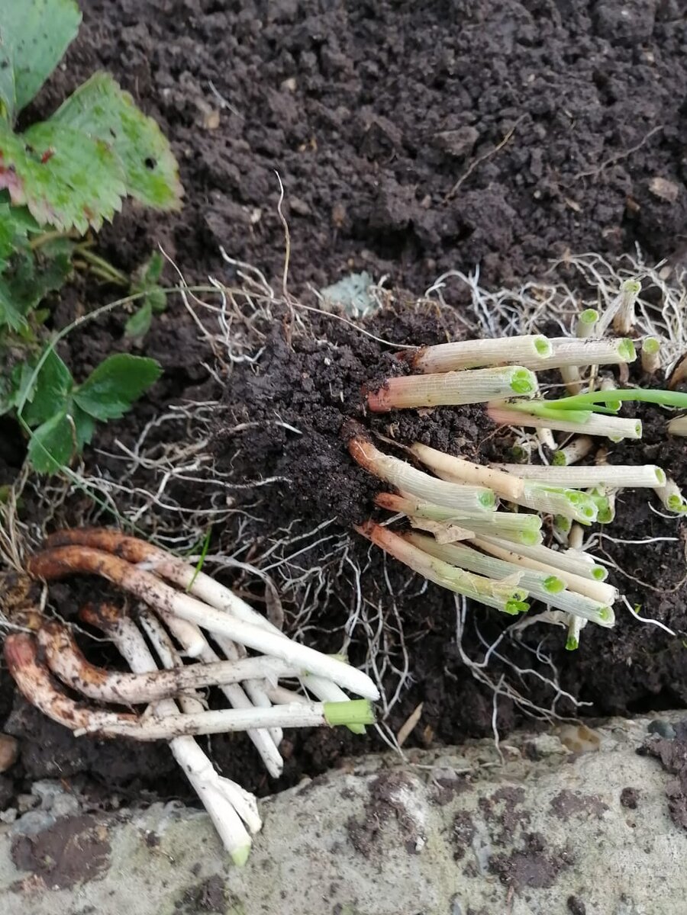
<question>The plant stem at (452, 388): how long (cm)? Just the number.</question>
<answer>6.2</answer>
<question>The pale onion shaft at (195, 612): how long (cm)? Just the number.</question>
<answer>14.6</answer>
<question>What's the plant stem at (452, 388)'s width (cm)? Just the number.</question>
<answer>1.2</answer>
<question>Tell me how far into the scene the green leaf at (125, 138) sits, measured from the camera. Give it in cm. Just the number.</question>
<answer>47.3</answer>
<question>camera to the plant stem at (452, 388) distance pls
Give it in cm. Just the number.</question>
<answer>39.6</answer>
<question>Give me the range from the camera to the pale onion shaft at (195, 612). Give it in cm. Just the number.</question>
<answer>43.8</answer>
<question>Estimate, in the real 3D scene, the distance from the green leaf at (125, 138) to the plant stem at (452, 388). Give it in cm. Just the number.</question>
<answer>19.2</answer>
